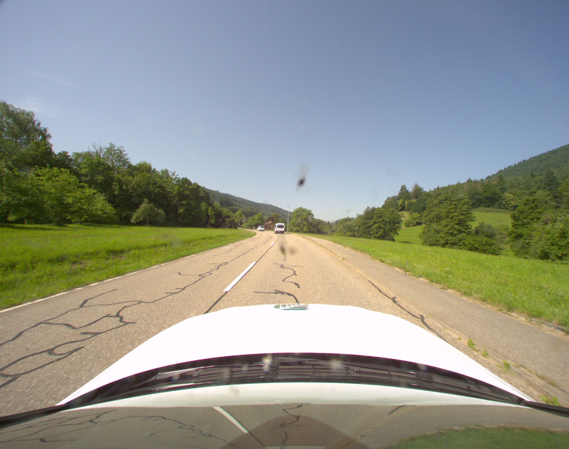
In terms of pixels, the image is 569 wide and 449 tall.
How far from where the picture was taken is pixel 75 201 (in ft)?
90.5

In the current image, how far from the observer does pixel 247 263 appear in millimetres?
8725

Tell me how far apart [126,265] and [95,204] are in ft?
127

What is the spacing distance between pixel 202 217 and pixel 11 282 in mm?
66034

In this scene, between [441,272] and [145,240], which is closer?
[441,272]

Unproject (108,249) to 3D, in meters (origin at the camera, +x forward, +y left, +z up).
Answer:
(8.91, 7.53, -1.08)

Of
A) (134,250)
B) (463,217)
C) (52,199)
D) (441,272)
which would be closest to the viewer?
(441,272)

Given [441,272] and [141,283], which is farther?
[441,272]

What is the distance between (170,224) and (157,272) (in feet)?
195

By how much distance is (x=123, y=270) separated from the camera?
7.08m

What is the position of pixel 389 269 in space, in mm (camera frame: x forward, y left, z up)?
(7283, -3464, -1577)

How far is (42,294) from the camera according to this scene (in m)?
4.73

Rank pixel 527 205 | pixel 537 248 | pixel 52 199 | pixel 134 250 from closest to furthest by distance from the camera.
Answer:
pixel 134 250 → pixel 537 248 → pixel 52 199 → pixel 527 205

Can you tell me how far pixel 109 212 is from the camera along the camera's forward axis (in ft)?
118

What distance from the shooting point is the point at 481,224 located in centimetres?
7888

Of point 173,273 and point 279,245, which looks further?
point 279,245

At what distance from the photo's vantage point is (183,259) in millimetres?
10047

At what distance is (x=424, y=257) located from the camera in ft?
30.2

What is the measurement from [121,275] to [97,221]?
1920 inches

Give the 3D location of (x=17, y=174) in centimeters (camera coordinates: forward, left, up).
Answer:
(1886, 2401, 426)

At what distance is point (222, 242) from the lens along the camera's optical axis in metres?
18.5

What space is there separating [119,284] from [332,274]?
5.85 metres

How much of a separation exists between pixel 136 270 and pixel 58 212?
1230 inches
